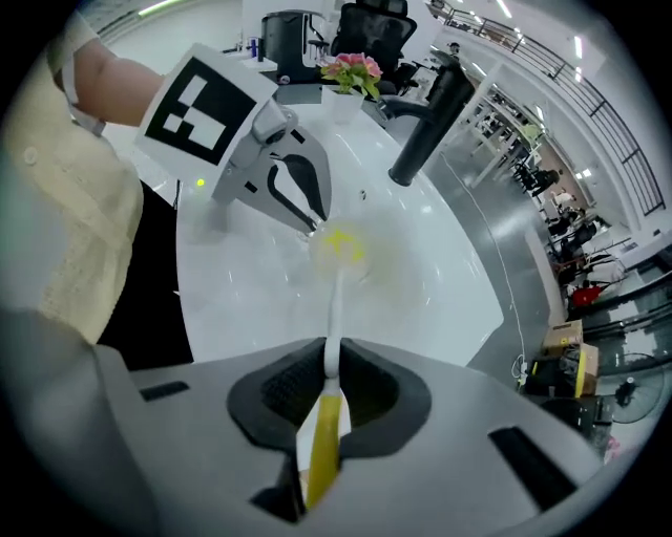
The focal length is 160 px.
Q1. What is the distance between the camera and the spot at pixel 394,286?
(1) 37.9 centimeters
(2) 9.3 centimeters
(3) 18.8 centimeters
(4) 4.6 centimeters
A1. 3

Q2. Estimate depth: the spot at pixel 296,269.
(1) 32.5 centimeters
(2) 17.5 centimeters
A2. 2

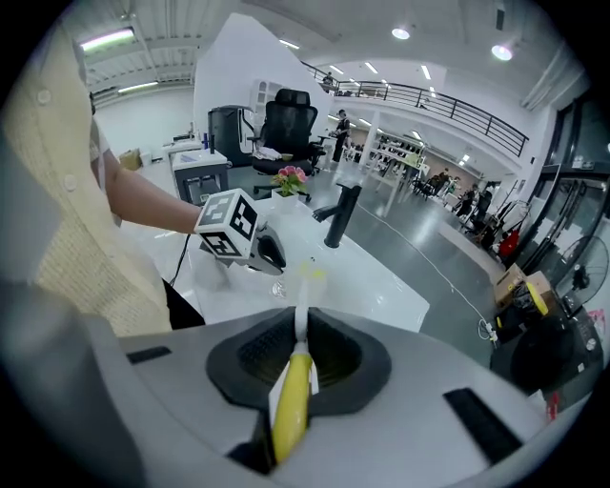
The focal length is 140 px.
Q3. What is the distance between the camera and the spot at pixel 408,122?
(1) 568.7 centimeters
(2) 354.2 centimeters
A3. 2

Q4. Estimate depth: the spot at pixel 326,355.
(1) 7.8 centimeters
(2) 12.7 centimeters
A4. 1

